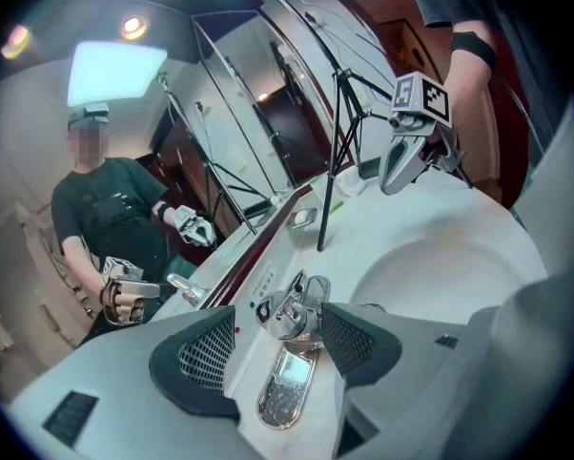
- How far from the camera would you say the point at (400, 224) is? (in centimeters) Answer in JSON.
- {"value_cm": 32.3}
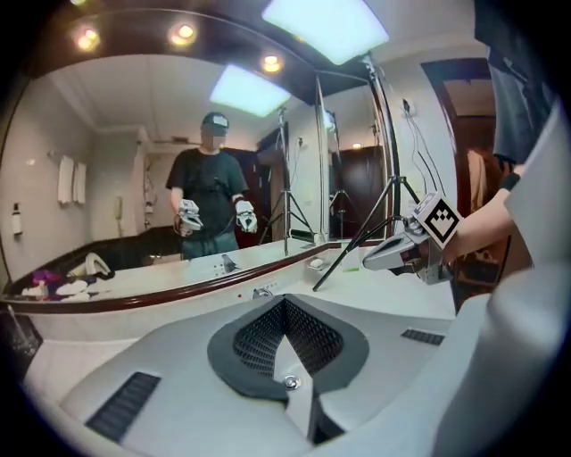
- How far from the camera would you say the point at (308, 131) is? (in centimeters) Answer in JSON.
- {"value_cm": 99.9}
